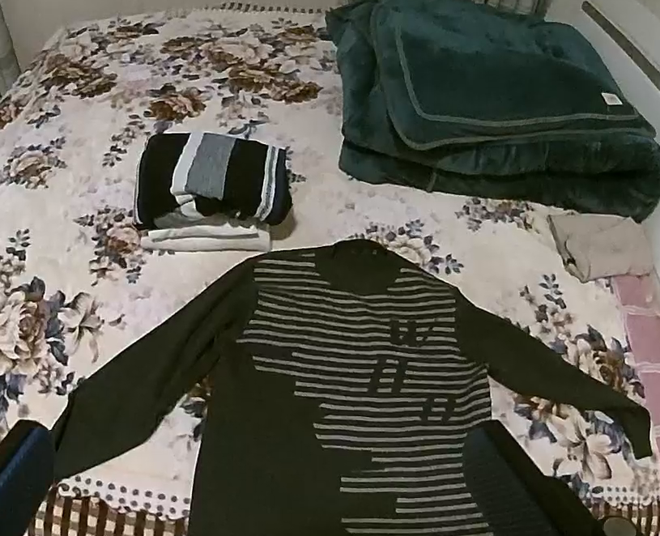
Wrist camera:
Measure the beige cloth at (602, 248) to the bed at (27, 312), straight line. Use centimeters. 122.0 centimeters
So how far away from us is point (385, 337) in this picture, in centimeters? 86.0 centimeters
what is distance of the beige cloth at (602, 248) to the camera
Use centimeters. 102.5 centimeters
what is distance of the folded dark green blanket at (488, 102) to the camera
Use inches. 38.0 inches
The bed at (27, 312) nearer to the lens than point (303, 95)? yes
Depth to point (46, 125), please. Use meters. 1.118 meters
